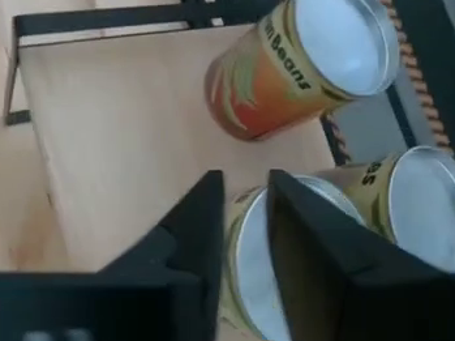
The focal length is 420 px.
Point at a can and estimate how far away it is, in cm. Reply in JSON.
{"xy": [313, 60], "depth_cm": 19.9}
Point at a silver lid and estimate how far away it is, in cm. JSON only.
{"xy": [436, 212], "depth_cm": 21.4}
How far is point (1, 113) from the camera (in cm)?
35.9
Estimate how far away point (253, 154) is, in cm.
27.7
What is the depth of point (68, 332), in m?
0.04
